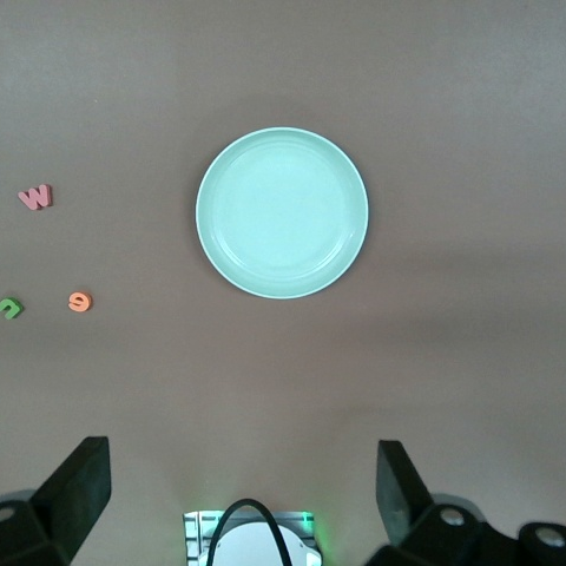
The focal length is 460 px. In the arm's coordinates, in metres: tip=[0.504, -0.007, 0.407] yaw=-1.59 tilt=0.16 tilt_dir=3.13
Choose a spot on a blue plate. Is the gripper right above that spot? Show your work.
Blue plate: at (281, 203)
Going straight down, the gripper lands at: (264, 243)
Error right in the image ≈ 0.020 m
Error up in the image ≈ 0.047 m
Image right, in the arm's axes = (cos(yaw), sin(yaw)) = (cos(-1.59), sin(-1.59)) = (-0.019, -1.000)
Image up, in the arm's axes = (-sin(yaw), cos(yaw)) = (1.000, -0.019)
Move = error right · image right + error up · image up = 0.020 · (-0.019, -1.000) + 0.047 · (1.000, -0.019) = (0.047, -0.021) m
Goal = tip + move = (0.504, -0.007) + (0.047, -0.021) = (0.551, -0.028) m
Distance to move = √(0.047² + (-0.021)²) = 0.051 m
Lined up (within 0.02 m)? 0.051 ≥ 0.02, so no
